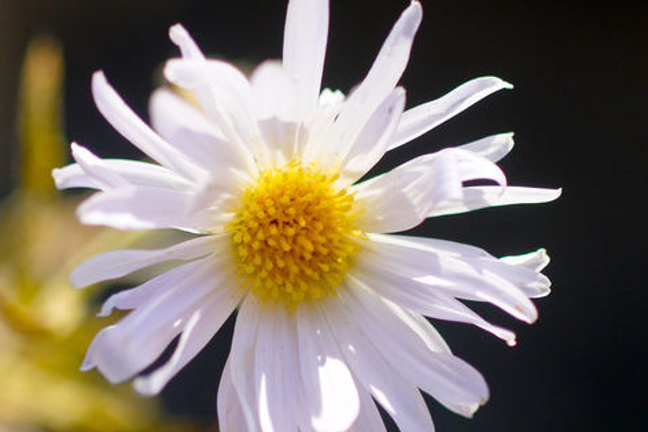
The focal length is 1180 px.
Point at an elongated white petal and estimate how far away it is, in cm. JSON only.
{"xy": [478, 261], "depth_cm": 8.4}
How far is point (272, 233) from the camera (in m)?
0.092
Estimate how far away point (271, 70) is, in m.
0.073
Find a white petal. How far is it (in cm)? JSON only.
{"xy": [452, 276], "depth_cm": 8.5}
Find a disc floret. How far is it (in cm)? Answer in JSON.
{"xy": [294, 233], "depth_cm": 9.2}
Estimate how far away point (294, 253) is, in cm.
9.4
